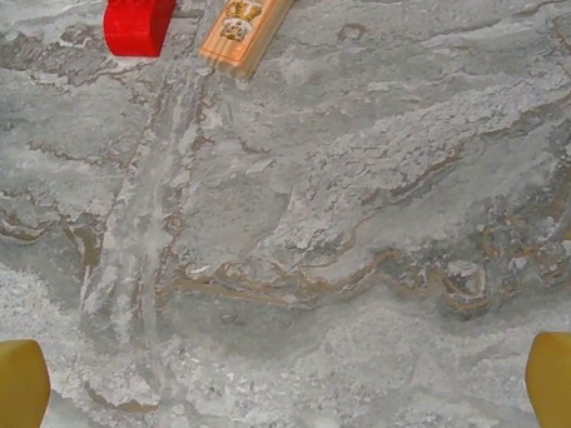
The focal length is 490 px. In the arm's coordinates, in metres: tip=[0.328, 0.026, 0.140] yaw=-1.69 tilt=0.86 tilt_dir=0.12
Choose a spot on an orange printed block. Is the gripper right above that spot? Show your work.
Orange printed block: pixel (248, 20)
Where the gripper would land: (365, 368)
Offset right in the image ≈ -0.046 m
Offset up in the image ≈ 0.174 m
Image right, in the arm's axes = (cos(yaw), sin(yaw)) = (cos(-1.69), sin(-1.69)) = (-0.119, -0.993)
Image up, in the arm's axes = (-sin(yaw), cos(yaw)) = (0.993, -0.119)
Move = offset right · image right + offset up · image up = -0.046 · (-0.119, -0.993) + 0.174 · (0.993, -0.119) = (0.178, 0.025) m
New position = tip + move = (0.328, 0.026) + (0.178, 0.025) = (0.506, 0.051) m
Distance to move = √(0.178² + 0.025²) = 0.180 m
Lined up (within 0.02 m)? 0.180 ≥ 0.02, so no
